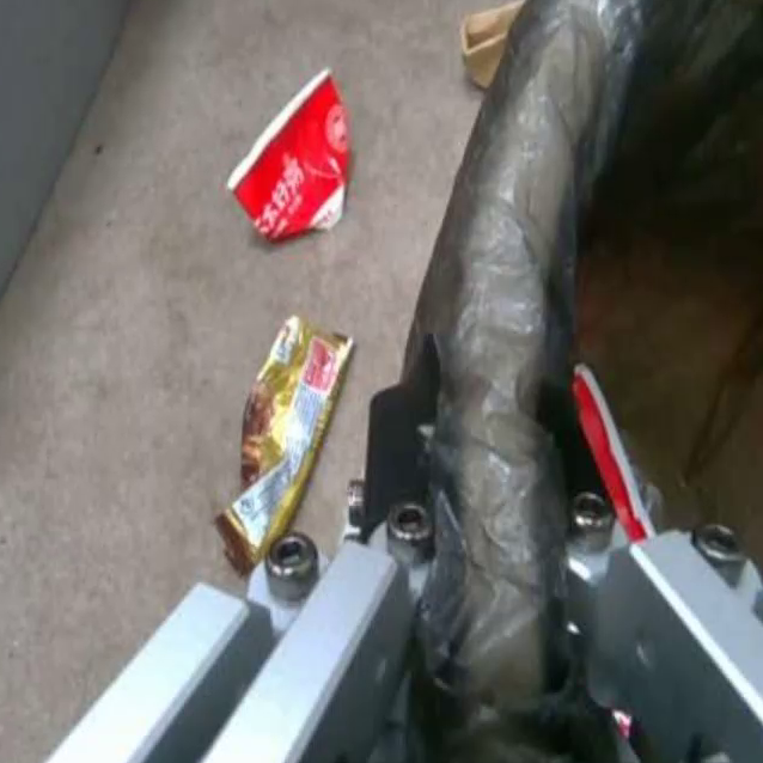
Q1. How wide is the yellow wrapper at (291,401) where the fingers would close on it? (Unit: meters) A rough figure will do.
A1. 0.06 meters

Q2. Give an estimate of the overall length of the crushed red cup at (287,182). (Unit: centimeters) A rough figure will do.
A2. 15 centimeters

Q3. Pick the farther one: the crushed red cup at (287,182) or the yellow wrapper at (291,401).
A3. the crushed red cup

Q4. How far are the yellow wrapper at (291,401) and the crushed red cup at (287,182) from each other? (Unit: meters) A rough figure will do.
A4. 0.21 meters

